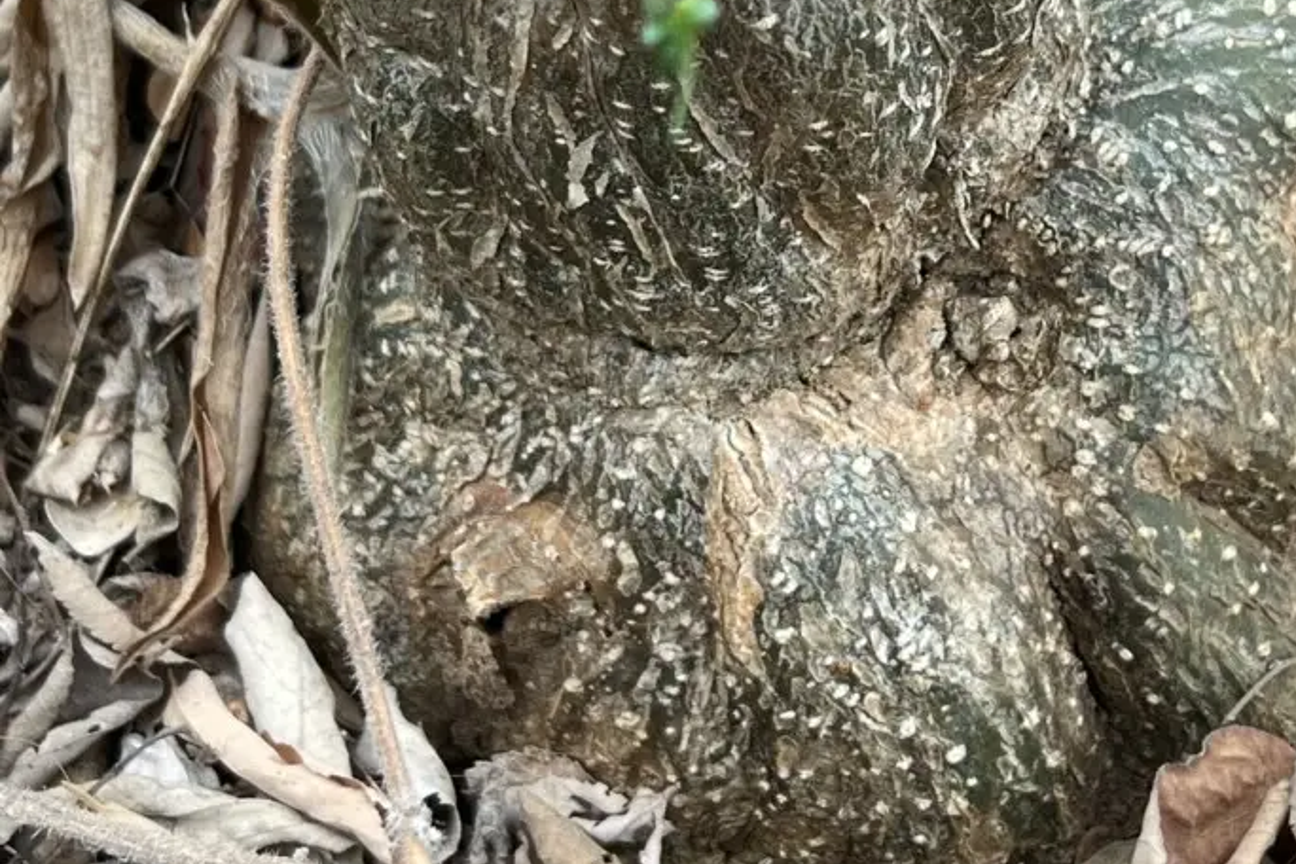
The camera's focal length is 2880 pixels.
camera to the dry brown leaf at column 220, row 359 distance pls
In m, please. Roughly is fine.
0.33 m
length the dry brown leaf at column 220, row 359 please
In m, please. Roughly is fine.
0.06 m
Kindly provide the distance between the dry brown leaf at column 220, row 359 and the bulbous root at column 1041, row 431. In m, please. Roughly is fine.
0.10 m
